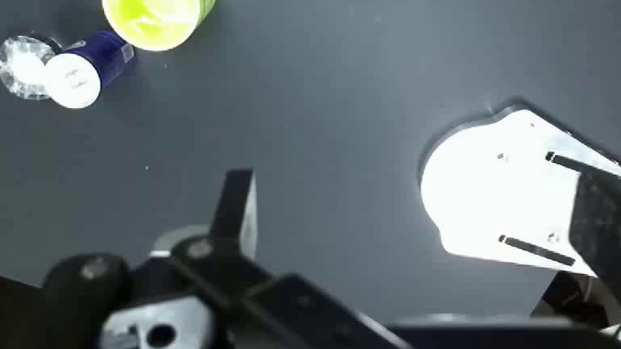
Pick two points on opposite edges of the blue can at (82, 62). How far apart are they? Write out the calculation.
True span ≈ 4.8 cm
Endpoints: (67, 47), (106, 86)
Span in the image = √((106 − 67)² + (86 − 47)²) = 55 px
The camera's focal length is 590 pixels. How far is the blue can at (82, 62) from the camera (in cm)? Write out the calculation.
Distance = focal length × true span / span in the image = 590 × 4.8 / 55 = 51.5 cm
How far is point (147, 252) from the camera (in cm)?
73.2
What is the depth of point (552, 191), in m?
0.652
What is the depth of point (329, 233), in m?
0.709
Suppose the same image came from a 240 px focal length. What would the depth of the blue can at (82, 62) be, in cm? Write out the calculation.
Distance = focal length × true span / span in the image = 240 × 4.8 / 55 = 20.9 cm
